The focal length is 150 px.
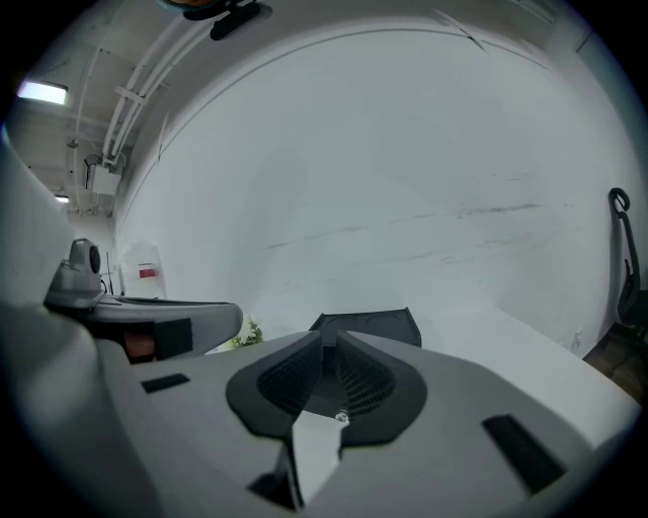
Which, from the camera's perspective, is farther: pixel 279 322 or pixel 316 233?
pixel 279 322

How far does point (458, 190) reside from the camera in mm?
331

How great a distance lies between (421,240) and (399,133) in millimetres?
328

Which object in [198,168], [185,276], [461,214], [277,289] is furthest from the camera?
[185,276]

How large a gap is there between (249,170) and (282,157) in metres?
0.15

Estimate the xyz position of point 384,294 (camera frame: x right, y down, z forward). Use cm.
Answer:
(16.4, 10.8, 41.4)

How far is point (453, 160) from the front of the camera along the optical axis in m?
0.32

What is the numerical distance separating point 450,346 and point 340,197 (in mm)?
576

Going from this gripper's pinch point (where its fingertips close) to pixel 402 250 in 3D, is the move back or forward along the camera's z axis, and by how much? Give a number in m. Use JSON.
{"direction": "forward", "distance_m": 0.284}

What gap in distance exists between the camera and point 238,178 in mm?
518

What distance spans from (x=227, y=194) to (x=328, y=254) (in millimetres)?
489

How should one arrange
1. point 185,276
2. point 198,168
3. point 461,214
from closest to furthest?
point 461,214
point 198,168
point 185,276

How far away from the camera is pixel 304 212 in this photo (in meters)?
0.46

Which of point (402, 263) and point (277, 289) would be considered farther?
point (277, 289)

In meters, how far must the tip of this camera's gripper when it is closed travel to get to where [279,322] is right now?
0.48

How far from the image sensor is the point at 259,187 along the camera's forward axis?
0.49 m

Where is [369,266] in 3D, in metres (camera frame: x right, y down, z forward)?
(0.119, 0.027, 0.419)

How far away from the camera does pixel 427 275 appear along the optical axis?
37.6 cm

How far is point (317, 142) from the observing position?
0.42m

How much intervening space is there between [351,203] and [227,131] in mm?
715

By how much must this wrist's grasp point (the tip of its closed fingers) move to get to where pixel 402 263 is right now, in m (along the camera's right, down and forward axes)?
(0.215, -0.035, 0.287)

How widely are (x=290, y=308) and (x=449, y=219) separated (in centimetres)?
55.8

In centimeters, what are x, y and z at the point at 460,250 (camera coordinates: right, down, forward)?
(37.0, -1.9, 34.5)

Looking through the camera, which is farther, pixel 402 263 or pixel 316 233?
pixel 316 233

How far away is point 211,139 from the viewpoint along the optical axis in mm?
562

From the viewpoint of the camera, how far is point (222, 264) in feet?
1.88

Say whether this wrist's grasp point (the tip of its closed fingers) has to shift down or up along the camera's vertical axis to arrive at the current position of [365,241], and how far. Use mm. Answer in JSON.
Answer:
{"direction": "up", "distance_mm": 97}
